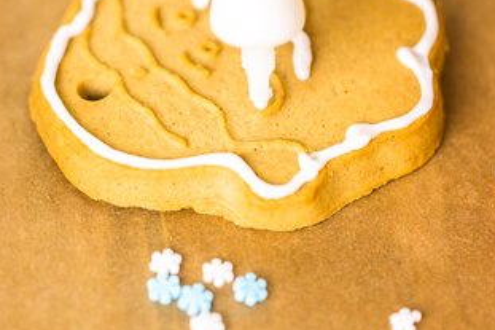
**In this picture, how far from the camera is the white icing outline?**
The estimated depth of the white icing outline from the camera is 345 millimeters.

